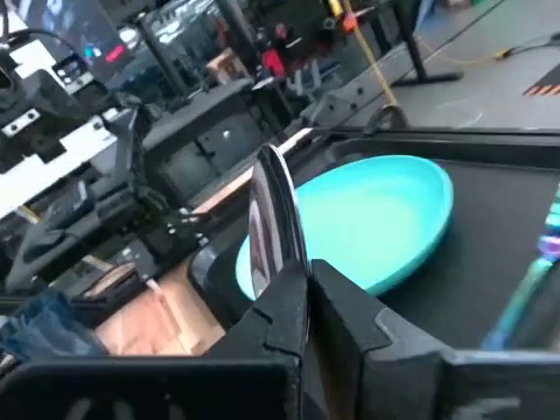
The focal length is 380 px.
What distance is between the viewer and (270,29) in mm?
2222

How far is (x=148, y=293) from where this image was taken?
0.600m

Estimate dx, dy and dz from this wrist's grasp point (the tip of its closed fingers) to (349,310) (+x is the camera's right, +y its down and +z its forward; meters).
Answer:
(0.005, 0.001, -0.035)

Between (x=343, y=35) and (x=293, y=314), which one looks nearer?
(x=293, y=314)

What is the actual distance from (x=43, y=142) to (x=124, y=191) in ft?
0.549

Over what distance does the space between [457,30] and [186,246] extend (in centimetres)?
444.4

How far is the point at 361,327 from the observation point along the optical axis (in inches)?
2.66

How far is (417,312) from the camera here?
12.57 inches

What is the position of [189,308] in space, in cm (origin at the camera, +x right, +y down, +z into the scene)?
(-12.1, 13.2, 50.4)

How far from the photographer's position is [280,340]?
0.062m

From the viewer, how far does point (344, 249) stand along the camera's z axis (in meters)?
0.433

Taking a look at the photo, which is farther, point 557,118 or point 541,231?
point 557,118

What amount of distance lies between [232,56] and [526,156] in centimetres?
268.2

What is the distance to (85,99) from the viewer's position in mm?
417

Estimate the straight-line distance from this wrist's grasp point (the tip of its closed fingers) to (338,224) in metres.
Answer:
0.375

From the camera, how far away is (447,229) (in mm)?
381

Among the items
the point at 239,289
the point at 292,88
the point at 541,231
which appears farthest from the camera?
the point at 292,88

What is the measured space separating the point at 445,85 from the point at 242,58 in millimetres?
1644

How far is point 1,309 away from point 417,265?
56.2 centimetres

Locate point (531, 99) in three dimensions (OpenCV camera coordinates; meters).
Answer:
(1.484, -0.652, 2.260)

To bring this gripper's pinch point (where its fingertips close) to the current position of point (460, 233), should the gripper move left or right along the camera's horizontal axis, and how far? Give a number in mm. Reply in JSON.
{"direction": "right", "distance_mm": 165}

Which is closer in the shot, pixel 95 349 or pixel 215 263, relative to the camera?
pixel 95 349

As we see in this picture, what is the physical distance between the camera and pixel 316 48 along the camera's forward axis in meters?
2.422

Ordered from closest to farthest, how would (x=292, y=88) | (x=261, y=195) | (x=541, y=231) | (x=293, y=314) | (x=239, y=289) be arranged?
(x=293, y=314) → (x=261, y=195) → (x=541, y=231) → (x=239, y=289) → (x=292, y=88)

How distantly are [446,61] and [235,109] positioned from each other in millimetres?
3159

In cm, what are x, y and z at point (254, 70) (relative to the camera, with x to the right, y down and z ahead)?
(-18.7, -102.6, 279.1)

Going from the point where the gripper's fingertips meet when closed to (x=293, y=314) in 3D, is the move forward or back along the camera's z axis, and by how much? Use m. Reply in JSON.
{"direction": "back", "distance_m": 0.037}
